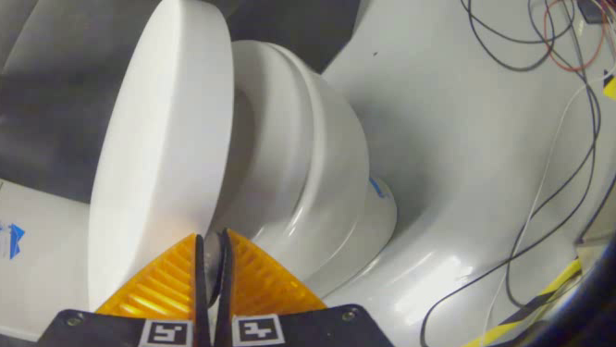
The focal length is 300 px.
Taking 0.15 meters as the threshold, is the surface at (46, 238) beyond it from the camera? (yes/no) yes
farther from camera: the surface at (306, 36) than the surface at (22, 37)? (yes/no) yes
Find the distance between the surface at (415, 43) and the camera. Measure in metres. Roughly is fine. Close to 0.66 meters.
